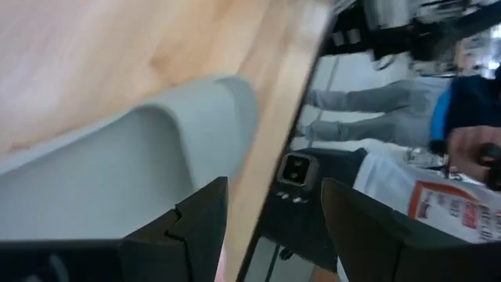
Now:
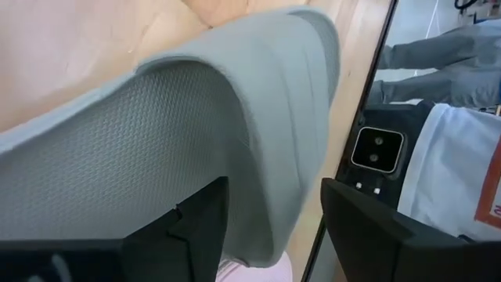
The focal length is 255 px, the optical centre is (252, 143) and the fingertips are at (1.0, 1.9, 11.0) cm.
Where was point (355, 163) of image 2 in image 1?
[283, 179]
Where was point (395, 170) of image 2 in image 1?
[306, 184]
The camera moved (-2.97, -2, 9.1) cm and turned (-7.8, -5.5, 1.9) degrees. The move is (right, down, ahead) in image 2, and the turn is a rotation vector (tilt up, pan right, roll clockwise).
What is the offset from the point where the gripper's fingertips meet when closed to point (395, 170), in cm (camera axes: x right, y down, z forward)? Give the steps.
In image 1: (306, 184)
Lens distortion: small
Corrected for the turn = (306, 184) rotated by (7.8, 5.5, -1.9) degrees = (332, 147)
Parallax in x = 332 − 395 = -63 px
Pixels from centre = 332 − 252 = 80 px
Depth = (focal length × move right − pixels from centre × move ahead) ÷ parallax = (255 × (-2.97) − 80 × 9.1) ÷ (-63) = (-757.35 − 728) ÷ (-63) = -1485.35 ÷ (-63) = 23.6 cm
Right of the camera = (x − centre x) × depth ÷ focal length = (395 − 252) × 23.6 ÷ 255 = 13.2 cm
Down from the camera = (y − centre y) × depth ÷ focal length = (170 − 143) × 23.6 ÷ 255 = 2.5 cm
From the fingertips = (right, down, depth) − fingertips = (13.2, 2.5, 23.6) − (1.0, 1.9, 11.0) = (12.2, 0.6, 12.6) cm
Between the fingers? no
